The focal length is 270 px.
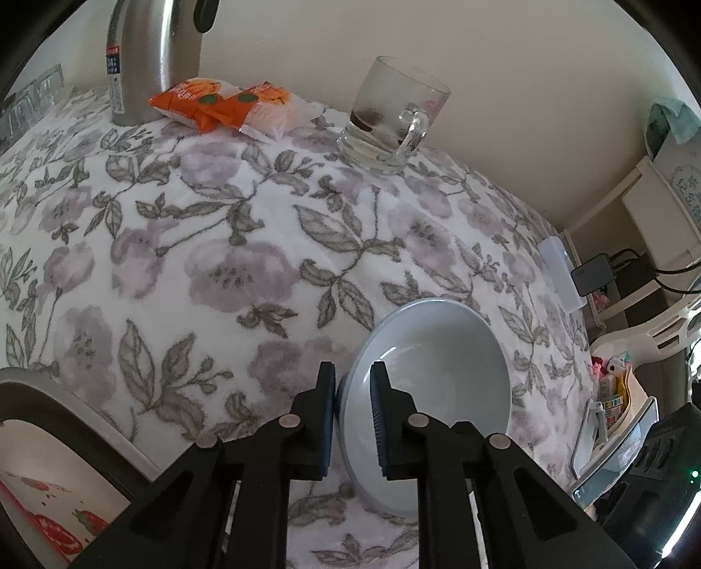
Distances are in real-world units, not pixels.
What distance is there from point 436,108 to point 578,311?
1.202 ft

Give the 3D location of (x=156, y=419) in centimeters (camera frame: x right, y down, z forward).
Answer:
(-11.1, 6.8, 11.4)

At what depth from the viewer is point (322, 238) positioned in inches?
7.83

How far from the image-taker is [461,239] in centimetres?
25.6

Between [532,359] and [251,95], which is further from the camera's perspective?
[532,359]

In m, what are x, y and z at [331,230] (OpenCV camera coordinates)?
(-0.014, -0.055, 0.204)

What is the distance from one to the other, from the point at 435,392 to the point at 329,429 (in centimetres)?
10.1

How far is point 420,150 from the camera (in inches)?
12.39

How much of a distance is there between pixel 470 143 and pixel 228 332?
42.0 centimetres

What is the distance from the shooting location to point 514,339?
22.7cm

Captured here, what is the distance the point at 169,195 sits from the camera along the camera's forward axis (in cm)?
17.1

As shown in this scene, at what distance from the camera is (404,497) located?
105 mm

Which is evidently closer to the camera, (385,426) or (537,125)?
(385,426)

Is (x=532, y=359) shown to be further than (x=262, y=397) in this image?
Yes

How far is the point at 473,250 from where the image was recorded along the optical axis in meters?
0.256

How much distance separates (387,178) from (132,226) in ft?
0.798

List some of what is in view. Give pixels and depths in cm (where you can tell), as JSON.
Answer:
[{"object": "steel kettle", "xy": [149, 57]}, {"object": "grey-rimmed tray", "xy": [66, 407]}, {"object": "floral tablecloth", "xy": [219, 245], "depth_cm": 17.0}, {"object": "pale blue bowl", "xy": [438, 394], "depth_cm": 15.8}, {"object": "glass mug", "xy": [390, 118]}]

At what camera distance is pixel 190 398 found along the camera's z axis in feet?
0.416
